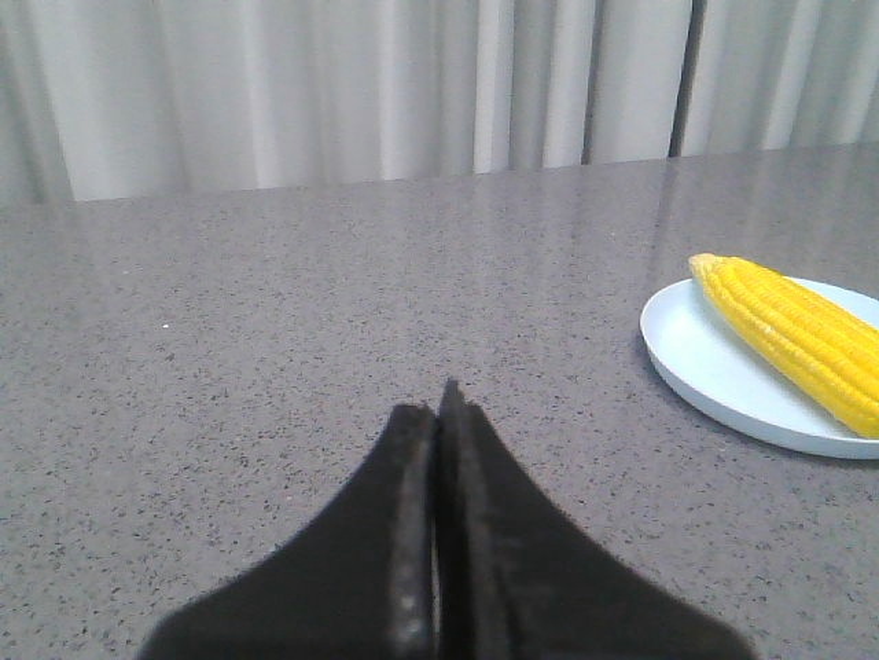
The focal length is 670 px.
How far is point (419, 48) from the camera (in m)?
0.71
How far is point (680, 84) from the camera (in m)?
0.81
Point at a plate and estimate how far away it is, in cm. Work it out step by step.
Position in the image: (697, 354)
Edges: (647, 304), (823, 455)
Span in the image = √((823 - 647)² + (455 - 304)²) = 232 px
Real span ≈ 14.2 cm
Distance = focal length × real span / span in the image = 670 × 14.2 / 232 = 41.0 cm
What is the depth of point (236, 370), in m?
0.42
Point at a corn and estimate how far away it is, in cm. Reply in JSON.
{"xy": [822, 347], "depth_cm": 36.9}
